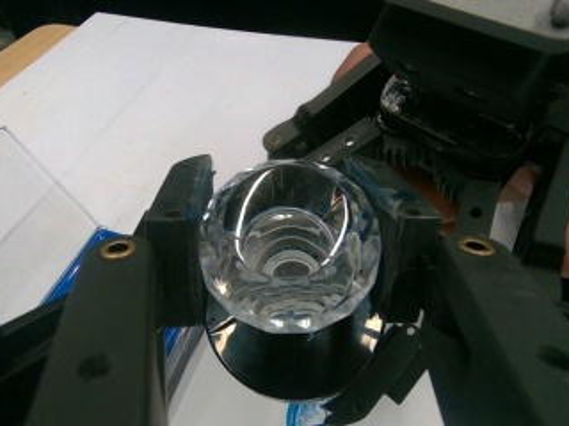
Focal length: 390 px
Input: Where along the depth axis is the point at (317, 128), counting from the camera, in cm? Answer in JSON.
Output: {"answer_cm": 16.0}
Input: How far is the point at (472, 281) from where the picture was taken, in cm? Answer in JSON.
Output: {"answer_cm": 6.9}
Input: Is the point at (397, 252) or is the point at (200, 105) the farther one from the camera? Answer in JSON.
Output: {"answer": "point at (200, 105)"}
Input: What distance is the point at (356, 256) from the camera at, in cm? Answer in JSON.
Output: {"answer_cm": 8.8}
